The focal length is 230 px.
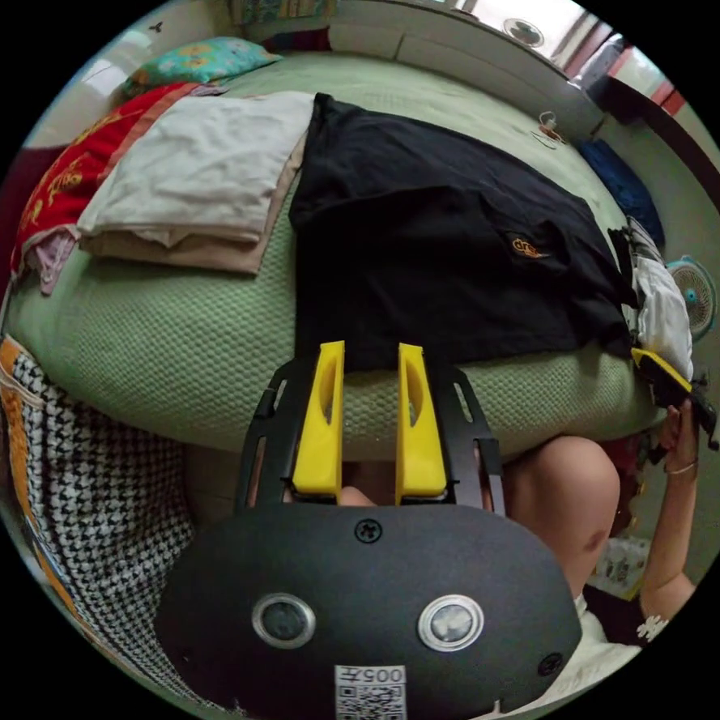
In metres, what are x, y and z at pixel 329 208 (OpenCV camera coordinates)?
(-0.023, -0.107, 0.140)

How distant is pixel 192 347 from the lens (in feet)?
0.438

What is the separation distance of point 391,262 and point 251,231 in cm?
10.6

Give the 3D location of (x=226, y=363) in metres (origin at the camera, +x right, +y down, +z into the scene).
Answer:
(-0.089, 0.002, 0.138)

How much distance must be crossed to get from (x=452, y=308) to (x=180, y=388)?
206mm

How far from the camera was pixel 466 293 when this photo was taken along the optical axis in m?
0.160

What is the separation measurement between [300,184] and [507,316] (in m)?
0.198

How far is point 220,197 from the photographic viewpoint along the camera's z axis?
4.99 inches

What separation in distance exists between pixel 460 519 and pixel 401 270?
154 millimetres

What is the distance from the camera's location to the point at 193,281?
0.140 meters

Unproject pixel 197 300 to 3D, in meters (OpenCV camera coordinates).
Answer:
(-0.118, -0.042, 0.138)

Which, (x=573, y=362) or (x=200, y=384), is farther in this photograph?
(x=573, y=362)

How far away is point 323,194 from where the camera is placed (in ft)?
0.477

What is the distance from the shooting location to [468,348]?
155 millimetres

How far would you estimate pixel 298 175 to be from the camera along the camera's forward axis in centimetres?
15.7

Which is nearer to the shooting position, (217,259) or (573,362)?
(217,259)

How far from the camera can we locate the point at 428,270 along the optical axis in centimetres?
15.9

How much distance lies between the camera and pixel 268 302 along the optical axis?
149 millimetres

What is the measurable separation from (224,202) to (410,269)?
15.1 cm

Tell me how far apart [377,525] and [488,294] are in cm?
17.9

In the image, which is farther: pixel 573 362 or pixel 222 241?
pixel 573 362
